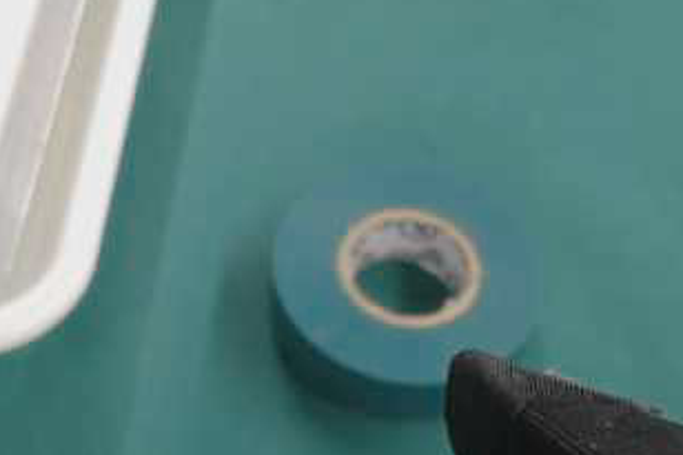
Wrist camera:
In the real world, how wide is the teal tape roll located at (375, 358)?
6.8 centimeters
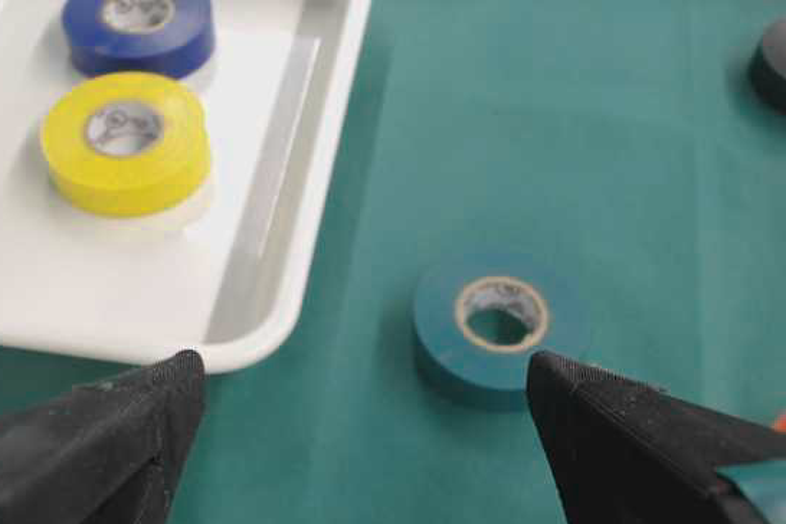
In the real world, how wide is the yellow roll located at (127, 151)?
7.2 centimeters
